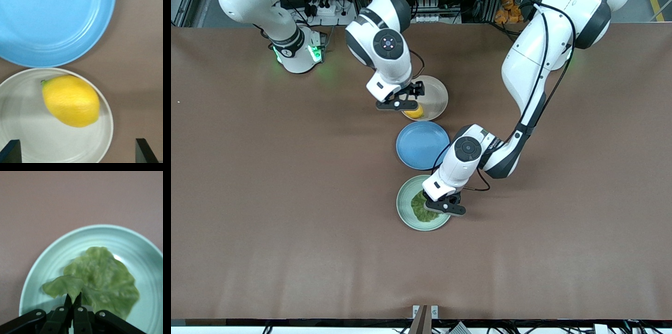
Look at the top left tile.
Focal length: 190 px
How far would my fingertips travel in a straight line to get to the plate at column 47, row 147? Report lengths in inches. 7.7 inches
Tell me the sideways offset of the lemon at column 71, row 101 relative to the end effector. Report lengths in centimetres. Left: 1.4 centimetres
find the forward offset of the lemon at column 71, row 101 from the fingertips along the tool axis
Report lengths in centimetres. 9.0 centimetres
